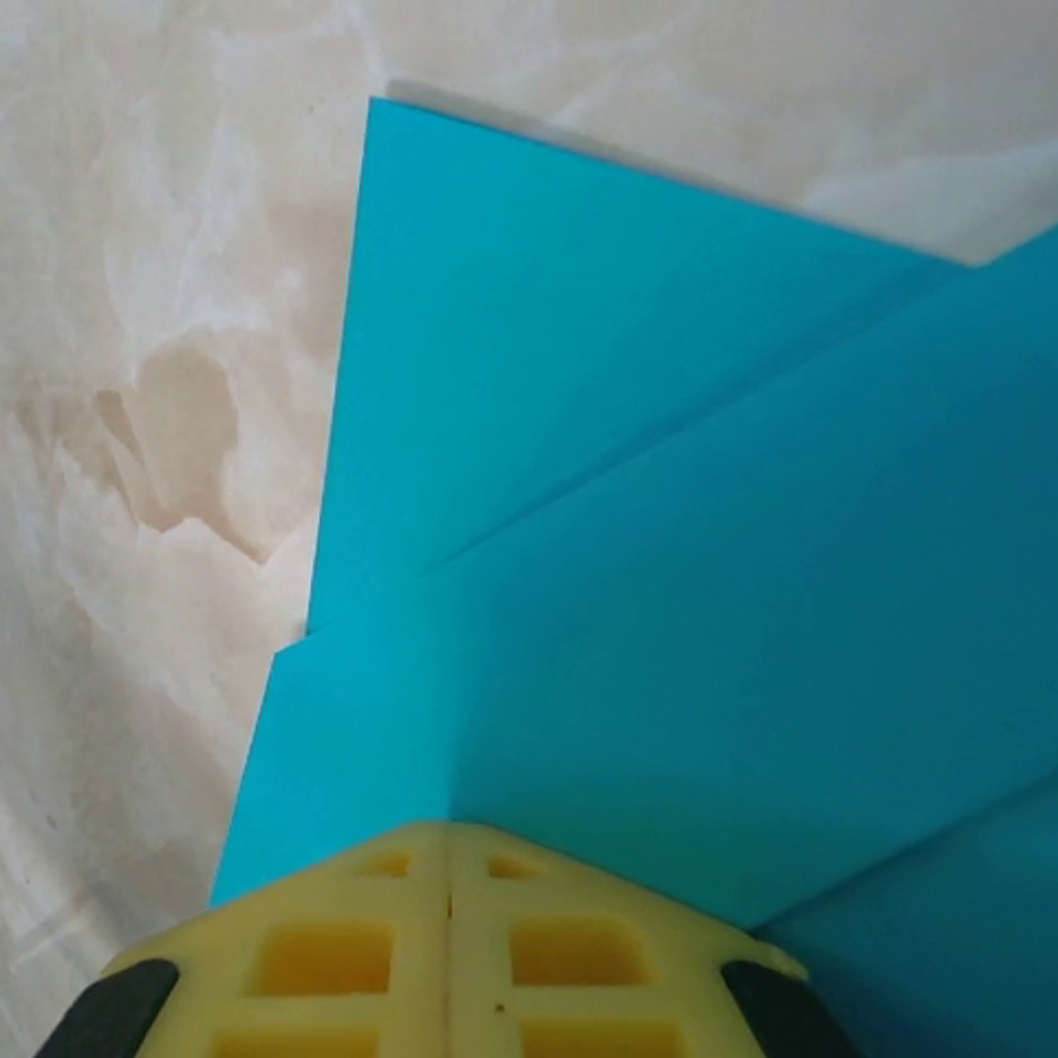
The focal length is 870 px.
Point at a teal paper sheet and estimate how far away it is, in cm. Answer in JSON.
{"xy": [556, 307], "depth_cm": 6.9}
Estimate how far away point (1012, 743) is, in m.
0.06
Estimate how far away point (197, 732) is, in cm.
13.4
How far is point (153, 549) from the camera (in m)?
0.13
